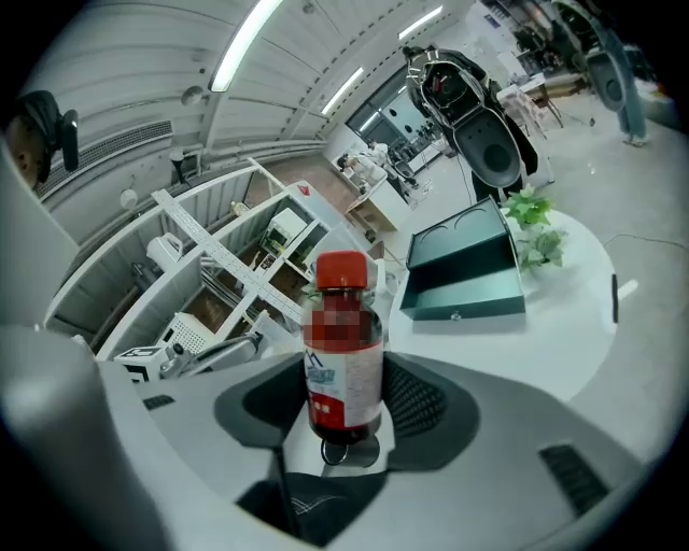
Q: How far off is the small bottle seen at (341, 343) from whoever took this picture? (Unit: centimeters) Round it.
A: 7 centimeters
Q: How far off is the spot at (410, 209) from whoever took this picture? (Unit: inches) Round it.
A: 101 inches
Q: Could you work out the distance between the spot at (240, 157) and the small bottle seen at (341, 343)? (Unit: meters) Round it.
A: 2.76 meters
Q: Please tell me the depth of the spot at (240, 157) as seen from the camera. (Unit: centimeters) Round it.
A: 177 centimeters
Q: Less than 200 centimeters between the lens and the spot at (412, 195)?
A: no
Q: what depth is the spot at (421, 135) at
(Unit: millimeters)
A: 3284 millimeters
